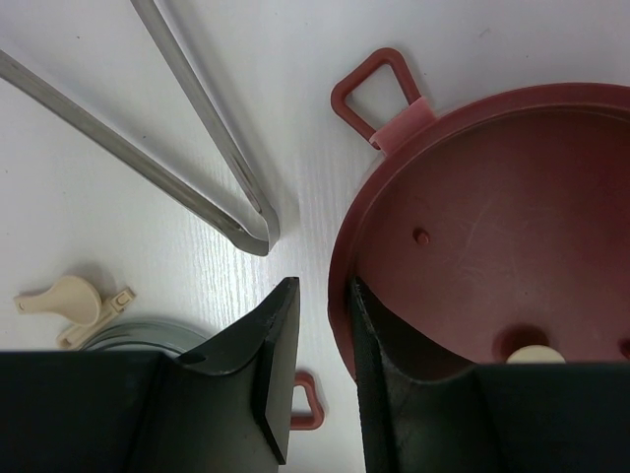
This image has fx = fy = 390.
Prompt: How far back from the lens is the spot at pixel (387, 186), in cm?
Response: The camera sees the spot at pixel (387, 186) at a depth of 12.8 cm.

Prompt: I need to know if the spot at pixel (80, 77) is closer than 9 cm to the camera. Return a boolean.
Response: false

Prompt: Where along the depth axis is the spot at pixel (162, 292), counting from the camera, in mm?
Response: The spot at pixel (162, 292) sits 235 mm from the camera.

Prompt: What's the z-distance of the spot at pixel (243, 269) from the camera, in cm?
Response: The spot at pixel (243, 269) has a depth from the camera of 22.2 cm.

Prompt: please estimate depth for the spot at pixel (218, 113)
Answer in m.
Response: Along the camera's viewing axis, the spot at pixel (218, 113) is 0.200 m out.

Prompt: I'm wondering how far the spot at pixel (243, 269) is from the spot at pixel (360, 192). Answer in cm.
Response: A straight line from the spot at pixel (360, 192) to the spot at pixel (243, 269) would be 11.4 cm long.

